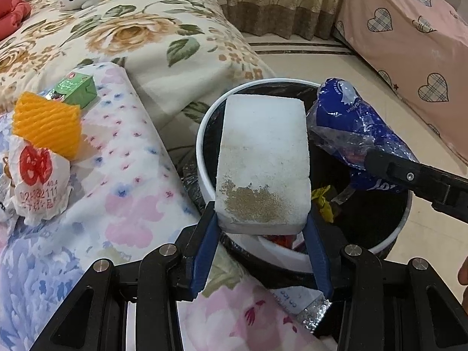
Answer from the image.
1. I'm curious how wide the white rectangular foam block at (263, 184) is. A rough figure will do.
5 cm
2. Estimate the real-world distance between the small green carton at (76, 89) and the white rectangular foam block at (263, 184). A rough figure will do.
26 cm
